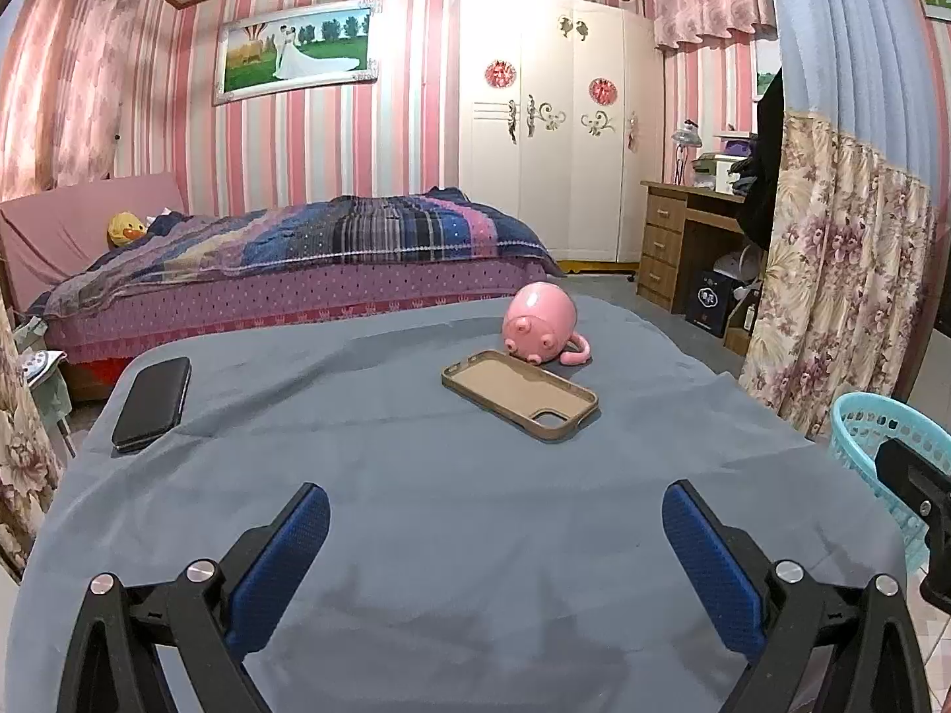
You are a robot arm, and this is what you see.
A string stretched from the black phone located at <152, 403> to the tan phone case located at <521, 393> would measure 15.1 inches.
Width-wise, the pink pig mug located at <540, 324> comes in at 3.5 inches.
